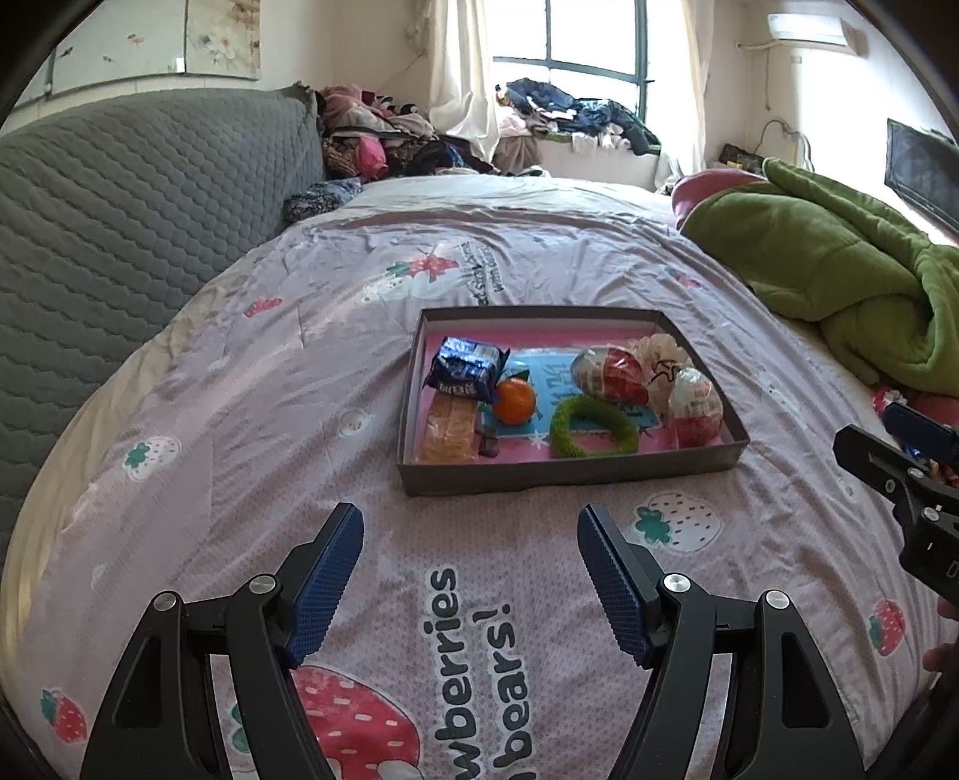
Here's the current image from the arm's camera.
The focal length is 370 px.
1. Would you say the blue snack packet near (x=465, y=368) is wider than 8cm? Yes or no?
No.
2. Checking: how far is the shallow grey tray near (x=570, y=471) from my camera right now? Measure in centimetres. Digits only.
26.4
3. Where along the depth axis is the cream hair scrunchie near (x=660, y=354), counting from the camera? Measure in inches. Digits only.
12.7
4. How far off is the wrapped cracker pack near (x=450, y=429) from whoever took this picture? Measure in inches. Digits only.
11.3
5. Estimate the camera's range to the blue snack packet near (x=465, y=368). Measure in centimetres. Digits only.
29.6
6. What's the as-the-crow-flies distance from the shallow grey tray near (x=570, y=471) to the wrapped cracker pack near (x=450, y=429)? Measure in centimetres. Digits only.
9.6
